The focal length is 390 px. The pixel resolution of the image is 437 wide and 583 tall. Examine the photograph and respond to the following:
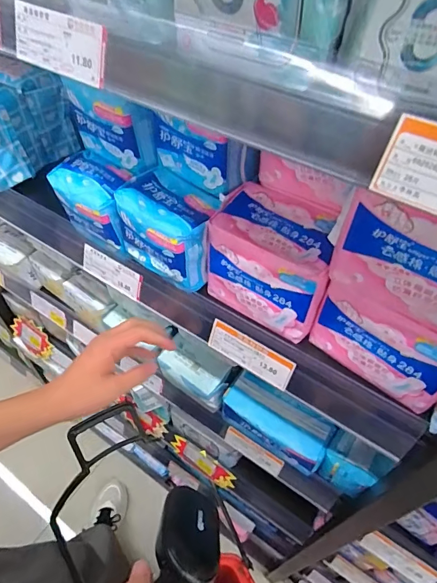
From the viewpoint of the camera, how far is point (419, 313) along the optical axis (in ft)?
0.96

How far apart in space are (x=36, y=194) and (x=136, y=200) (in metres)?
0.23

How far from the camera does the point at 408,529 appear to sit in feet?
1.73

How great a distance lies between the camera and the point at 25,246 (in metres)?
0.73

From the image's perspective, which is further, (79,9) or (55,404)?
(55,404)

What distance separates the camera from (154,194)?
39.8cm

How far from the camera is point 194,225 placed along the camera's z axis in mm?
372

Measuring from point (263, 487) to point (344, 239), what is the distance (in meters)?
0.65

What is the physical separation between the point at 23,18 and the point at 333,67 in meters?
0.24

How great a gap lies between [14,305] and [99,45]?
88.4cm

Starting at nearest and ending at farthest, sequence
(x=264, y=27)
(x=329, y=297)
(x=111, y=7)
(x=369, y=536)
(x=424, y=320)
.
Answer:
(x=264, y=27) → (x=111, y=7) → (x=424, y=320) → (x=329, y=297) → (x=369, y=536)

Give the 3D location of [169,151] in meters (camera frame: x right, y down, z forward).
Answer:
(-0.051, -0.147, 0.406)

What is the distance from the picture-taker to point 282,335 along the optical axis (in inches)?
15.90

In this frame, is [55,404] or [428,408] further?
[55,404]

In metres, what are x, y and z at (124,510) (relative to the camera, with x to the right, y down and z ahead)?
(-0.318, 0.737, 1.305)

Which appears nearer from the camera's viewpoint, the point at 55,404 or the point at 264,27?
the point at 264,27

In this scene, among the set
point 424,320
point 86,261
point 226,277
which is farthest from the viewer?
point 86,261

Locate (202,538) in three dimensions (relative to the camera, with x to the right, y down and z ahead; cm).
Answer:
(-1.5, 23.7, 37.1)

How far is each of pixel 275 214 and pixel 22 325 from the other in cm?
88.1

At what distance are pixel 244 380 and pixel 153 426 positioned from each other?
39.7cm

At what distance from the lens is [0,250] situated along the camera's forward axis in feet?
2.38

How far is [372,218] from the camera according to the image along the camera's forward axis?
266 mm

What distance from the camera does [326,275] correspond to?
33.3cm
